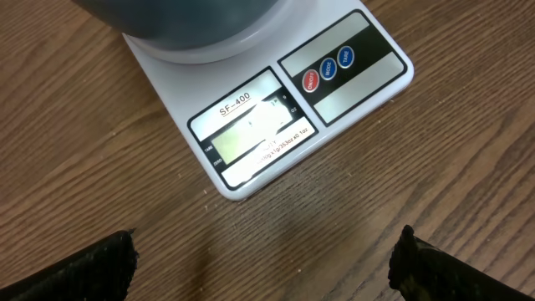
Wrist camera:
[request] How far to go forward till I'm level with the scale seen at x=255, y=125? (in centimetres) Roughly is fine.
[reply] 9
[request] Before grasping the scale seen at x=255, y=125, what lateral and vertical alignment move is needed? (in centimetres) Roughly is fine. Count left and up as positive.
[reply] +1, +1
